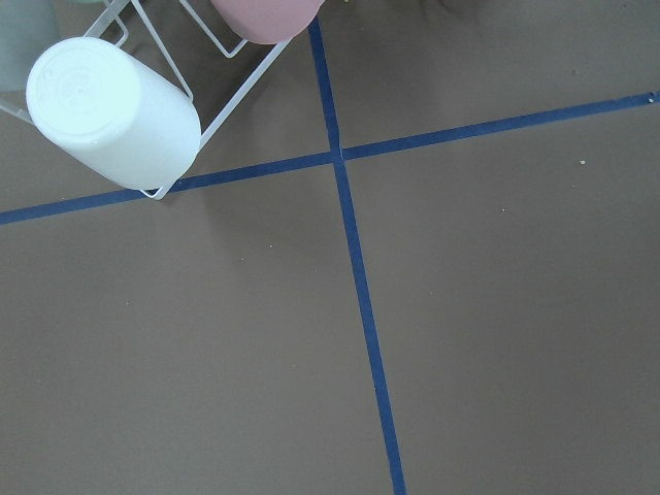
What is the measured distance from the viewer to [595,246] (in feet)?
1.288

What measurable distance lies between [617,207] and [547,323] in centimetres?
11.1

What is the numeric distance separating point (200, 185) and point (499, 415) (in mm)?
309

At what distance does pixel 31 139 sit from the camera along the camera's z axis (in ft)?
1.306

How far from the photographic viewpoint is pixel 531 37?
397 mm

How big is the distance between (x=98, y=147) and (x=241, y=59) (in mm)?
193

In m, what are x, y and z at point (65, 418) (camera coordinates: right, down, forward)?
(-0.218, 0.138, 0.393)

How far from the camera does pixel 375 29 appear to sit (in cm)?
39.8

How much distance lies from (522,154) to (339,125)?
0.152 m

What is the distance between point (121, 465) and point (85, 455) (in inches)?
1.22

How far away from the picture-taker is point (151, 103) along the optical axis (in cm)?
25.0

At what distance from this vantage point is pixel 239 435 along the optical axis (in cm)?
39.2

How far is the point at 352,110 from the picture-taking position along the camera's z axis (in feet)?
1.301

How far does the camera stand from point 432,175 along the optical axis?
15.55 inches

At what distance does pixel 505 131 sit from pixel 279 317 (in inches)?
9.47

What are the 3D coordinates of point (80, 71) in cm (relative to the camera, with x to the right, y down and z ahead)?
(-12.2, -8.8, 23.4)

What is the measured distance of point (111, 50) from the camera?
0.778 ft

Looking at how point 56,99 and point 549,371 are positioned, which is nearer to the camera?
point 56,99

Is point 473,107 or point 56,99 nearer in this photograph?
point 56,99

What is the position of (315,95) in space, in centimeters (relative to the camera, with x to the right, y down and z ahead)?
(-1.3, -12.8, 39.7)

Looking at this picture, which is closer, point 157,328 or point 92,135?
point 92,135
